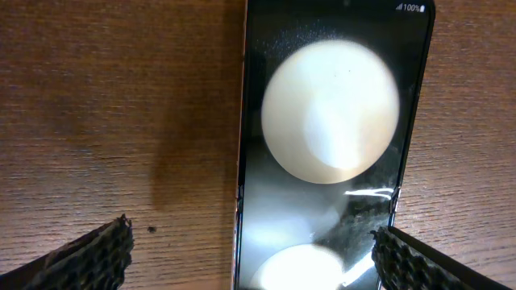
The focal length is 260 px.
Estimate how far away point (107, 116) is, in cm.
10.0
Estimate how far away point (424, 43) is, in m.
0.104
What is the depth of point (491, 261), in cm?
14.0
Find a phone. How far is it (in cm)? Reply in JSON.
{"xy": [337, 51], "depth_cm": 9.9}
